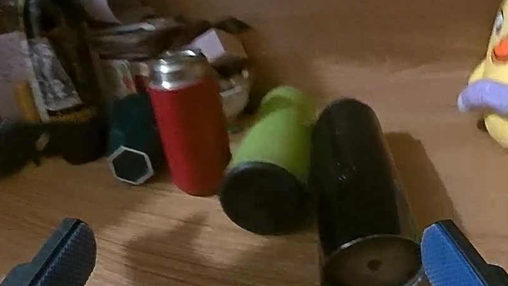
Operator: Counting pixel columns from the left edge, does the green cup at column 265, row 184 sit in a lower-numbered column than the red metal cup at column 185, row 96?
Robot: no
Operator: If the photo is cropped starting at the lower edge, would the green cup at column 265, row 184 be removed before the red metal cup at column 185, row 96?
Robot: yes
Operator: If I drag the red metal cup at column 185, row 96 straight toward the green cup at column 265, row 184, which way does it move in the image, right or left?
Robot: right
